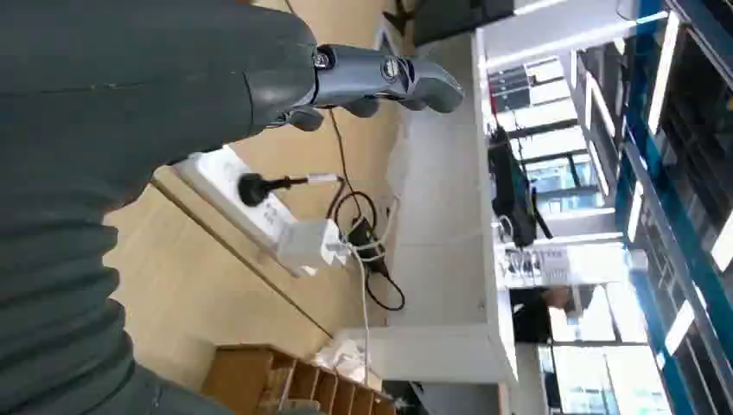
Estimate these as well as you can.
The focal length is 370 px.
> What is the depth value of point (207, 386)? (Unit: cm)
The estimated depth of point (207, 386) from the camera is 35.9 cm.
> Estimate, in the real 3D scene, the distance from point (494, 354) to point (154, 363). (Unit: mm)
Straight-line distance, point (494, 354) to point (154, 363): 453 mm.
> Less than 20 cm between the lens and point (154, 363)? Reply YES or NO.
NO
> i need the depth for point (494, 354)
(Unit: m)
The camera is separated from point (494, 354) by 0.558 m.
